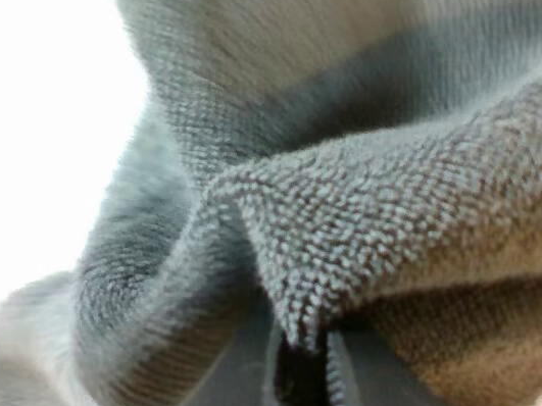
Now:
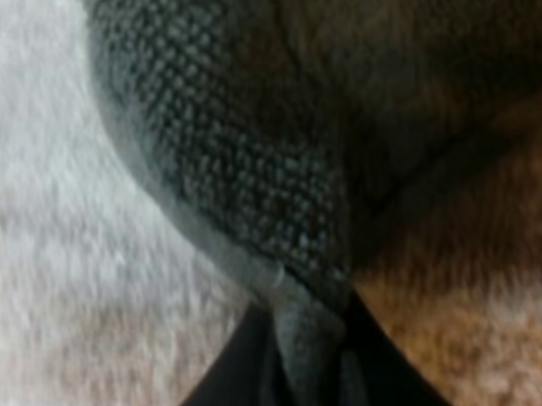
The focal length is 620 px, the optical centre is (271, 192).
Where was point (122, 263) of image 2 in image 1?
out of view
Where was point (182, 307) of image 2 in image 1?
out of view
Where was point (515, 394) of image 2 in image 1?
out of view
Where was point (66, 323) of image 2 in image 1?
out of view
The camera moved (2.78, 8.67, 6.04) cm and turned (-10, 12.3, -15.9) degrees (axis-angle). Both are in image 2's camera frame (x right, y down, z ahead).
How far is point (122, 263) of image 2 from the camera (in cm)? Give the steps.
Match in image 1: out of view, so can't triangulate
Depth: about 13.6 cm
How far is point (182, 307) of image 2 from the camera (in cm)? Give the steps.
Match in image 1: out of view, so can't triangulate
Depth: about 13.4 cm
